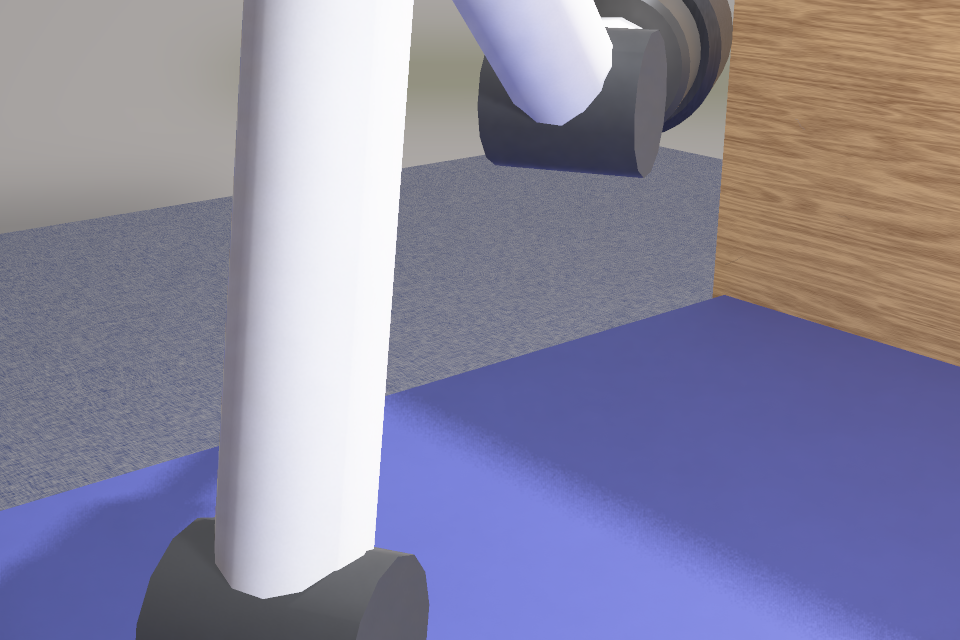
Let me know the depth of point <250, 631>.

313 millimetres or so.

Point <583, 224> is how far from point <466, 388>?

Estimated: 4070 millimetres.

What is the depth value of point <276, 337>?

307 millimetres.

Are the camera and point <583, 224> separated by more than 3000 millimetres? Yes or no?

Yes.

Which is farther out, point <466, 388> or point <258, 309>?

Point <466, 388> is the farther one.

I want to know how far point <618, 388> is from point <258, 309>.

About 556 millimetres.

